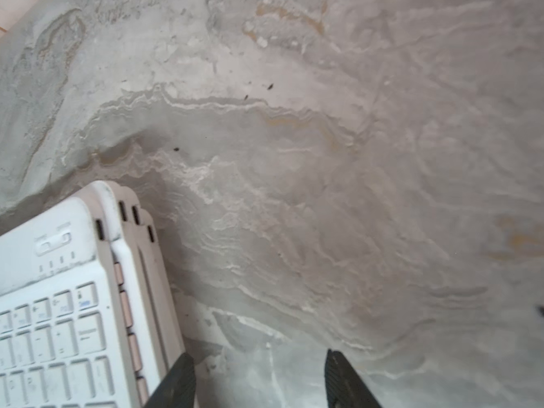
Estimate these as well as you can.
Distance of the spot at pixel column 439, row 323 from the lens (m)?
0.100 meters.

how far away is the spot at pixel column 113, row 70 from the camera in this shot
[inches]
6.6 inches.

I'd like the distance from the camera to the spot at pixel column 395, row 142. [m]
0.109 meters.

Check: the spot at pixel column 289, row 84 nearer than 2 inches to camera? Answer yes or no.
No.

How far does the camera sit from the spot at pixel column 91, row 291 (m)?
0.120 meters.

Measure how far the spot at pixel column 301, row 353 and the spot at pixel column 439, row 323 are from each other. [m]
0.055 meters.

